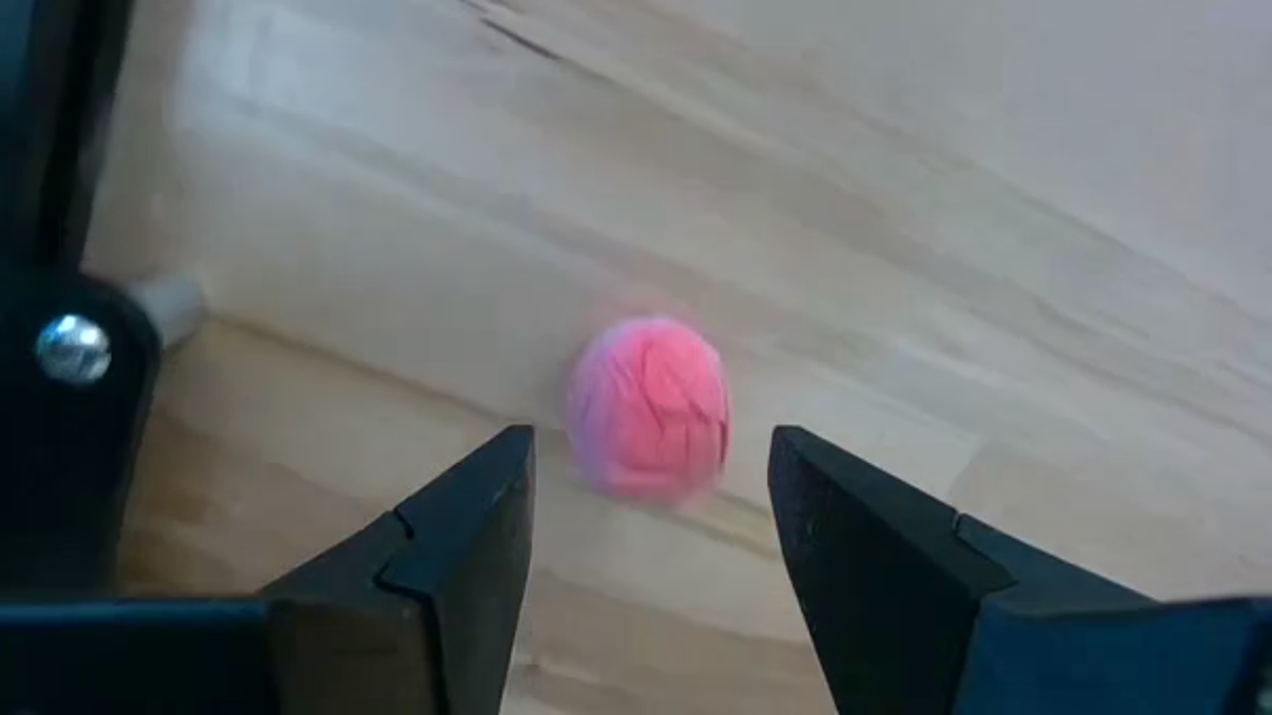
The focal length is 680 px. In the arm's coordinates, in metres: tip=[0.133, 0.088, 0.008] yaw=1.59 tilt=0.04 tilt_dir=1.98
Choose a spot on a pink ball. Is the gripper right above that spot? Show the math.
Pink ball: pixel (648, 404)
Going straight down, the gripper lands at: (667, 460)
Offset right in the picture: about -0.003 m
Offset up in the picture: about 0.010 m
Picture right, in the arm's axes = (cos(yaw), sin(yaw)) = (cos(1.59), sin(1.59)) = (-0.019, 1.000)
Picture up, in the arm's axes = (-sin(yaw), cos(yaw)) = (-1.000, -0.019)
Move = offset right * picture right + offset up * picture up = -0.003 * (-0.019, 1.000) + 0.010 * (-1.000, -0.019) = (-0.010, -0.003) m
Goal = tip + move = (0.133, 0.088) + (-0.010, -0.003) = (0.123, 0.085) m
Distance to move = sqrt((-0.010)^2 + (-0.003)^2) = 0.010 m
Lined up (within 0.02 m)? 0.010 < 0.02, so yes
